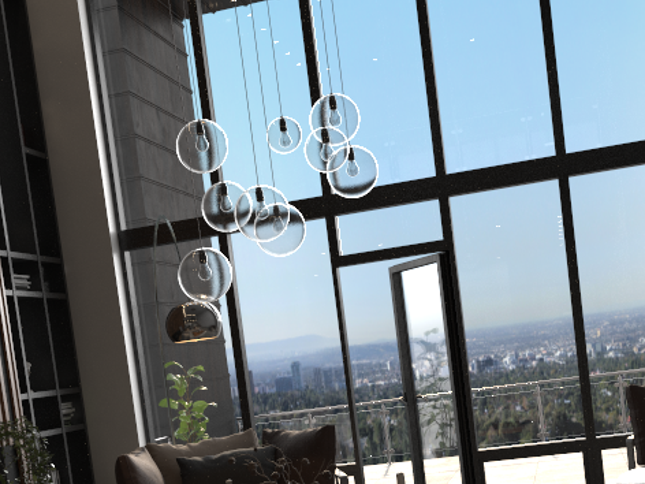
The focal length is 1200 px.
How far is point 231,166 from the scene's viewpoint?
9.59m

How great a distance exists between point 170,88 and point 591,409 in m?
4.07

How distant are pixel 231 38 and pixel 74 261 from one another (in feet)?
6.87

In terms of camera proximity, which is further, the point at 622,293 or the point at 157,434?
the point at 157,434

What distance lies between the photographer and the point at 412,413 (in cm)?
980

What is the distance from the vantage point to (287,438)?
25.1 feet

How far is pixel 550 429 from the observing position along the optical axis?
29.4 feet

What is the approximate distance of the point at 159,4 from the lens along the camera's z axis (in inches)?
385

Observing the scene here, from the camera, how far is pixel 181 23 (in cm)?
975

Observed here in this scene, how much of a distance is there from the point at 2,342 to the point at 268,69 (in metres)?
3.09

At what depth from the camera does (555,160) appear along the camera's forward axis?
901 cm

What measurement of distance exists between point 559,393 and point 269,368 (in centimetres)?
221

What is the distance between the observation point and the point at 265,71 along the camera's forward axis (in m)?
9.59

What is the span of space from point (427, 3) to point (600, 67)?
1338 millimetres

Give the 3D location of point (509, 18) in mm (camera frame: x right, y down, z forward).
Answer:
(1329, -1563, 9259)

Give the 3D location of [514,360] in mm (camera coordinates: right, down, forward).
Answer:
(1432, 885, 9064)

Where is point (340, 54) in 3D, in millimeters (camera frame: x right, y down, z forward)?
(125, -1374, 9486)

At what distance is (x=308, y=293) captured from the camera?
30.9 feet

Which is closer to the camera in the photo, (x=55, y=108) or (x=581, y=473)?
(x=581, y=473)

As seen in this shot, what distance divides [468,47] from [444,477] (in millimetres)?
3229
